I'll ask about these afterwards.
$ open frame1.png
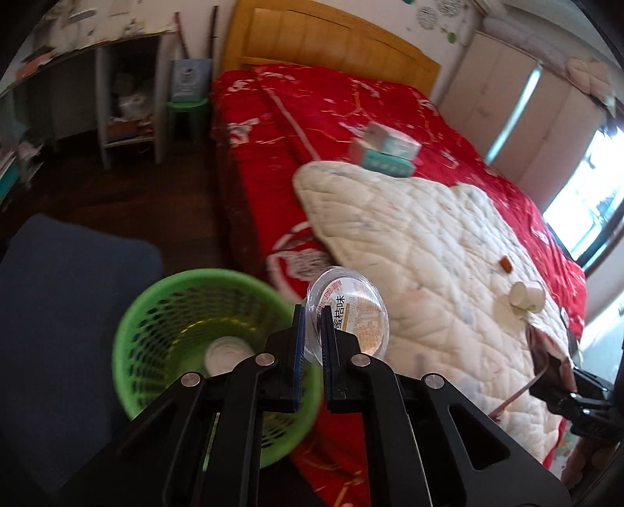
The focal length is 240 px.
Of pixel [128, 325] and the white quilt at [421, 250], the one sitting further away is the white quilt at [421, 250].
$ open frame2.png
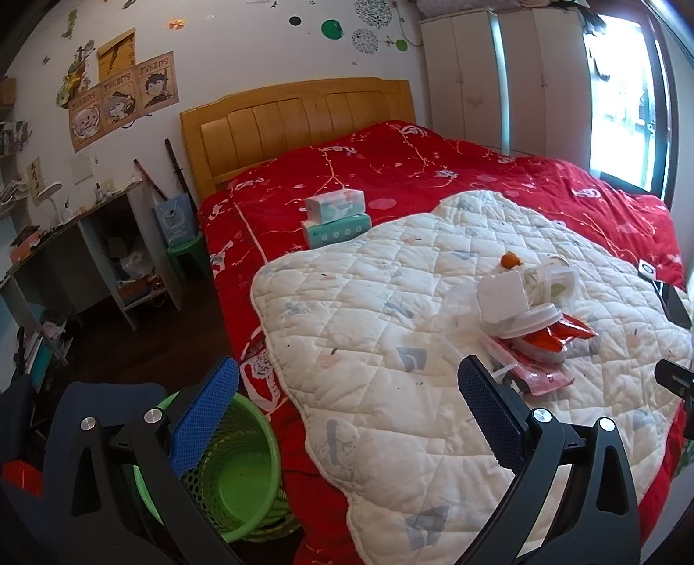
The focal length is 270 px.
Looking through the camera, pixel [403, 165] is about one thousand two hundred ninety-seven millimetres away.
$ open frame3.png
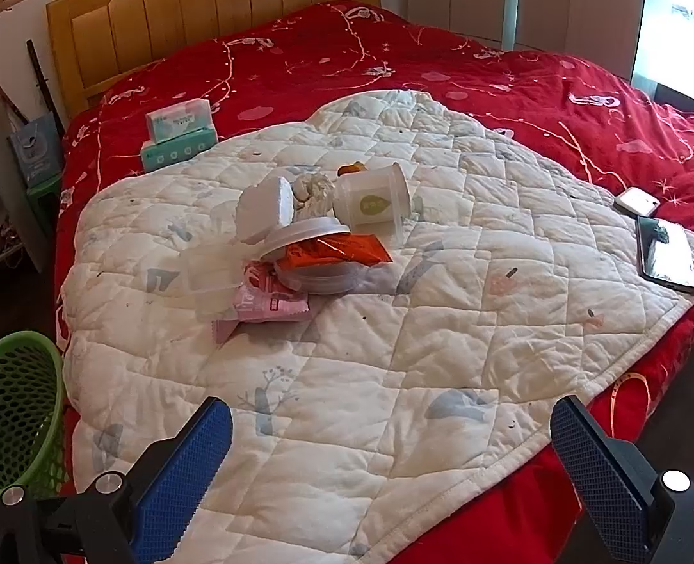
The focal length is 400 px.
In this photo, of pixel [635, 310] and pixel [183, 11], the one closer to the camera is pixel [635, 310].
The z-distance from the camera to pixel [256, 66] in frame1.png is one thousand sixty-eight millimetres.
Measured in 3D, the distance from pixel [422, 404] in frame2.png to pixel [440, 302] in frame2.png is one hundred eighty-three millimetres.
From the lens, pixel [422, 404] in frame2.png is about two hundred forty-five millimetres away.
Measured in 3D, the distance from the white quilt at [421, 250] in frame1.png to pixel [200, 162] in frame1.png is one thousand two hundred eighty-three millimetres.
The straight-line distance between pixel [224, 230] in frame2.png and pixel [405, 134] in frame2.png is one thousand two hundred eighty-three millimetres.
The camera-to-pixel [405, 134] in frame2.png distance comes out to one thousand five hundred fifty-one millimetres.
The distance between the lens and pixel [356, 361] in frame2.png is three hundred three millimetres.
